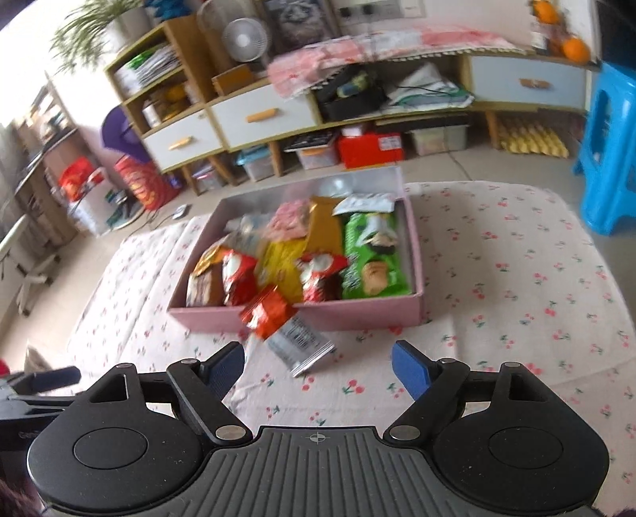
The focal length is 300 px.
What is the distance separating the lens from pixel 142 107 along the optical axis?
99.5cm

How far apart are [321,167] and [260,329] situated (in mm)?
1012

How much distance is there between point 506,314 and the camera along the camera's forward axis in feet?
0.752

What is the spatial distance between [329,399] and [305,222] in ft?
0.639

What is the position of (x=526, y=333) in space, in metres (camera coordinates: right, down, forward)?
(0.181, 0.052, 0.211)

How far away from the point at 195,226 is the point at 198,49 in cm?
90.8

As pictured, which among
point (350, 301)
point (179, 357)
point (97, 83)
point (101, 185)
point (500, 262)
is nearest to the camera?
point (350, 301)

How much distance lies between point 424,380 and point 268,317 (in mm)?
164

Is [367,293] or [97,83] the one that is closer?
[367,293]

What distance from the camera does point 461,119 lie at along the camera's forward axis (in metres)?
0.842

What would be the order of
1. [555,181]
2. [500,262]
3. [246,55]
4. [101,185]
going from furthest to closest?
[101,185] > [246,55] > [555,181] > [500,262]

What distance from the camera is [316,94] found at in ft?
2.863

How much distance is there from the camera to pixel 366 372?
239 millimetres

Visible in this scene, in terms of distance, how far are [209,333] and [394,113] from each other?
0.895m

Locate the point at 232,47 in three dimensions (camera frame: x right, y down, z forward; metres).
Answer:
(-0.328, -0.860, 0.849)

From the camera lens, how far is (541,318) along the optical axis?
213 millimetres

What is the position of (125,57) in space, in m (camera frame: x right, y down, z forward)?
(-0.793, -0.889, 0.771)

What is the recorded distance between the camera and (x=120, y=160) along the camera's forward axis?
126.7 cm

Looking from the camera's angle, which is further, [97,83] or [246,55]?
[97,83]

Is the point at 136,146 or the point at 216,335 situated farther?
the point at 136,146

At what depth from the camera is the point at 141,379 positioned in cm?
7.9

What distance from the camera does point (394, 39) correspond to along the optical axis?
28.03 inches

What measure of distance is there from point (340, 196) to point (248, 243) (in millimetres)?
124
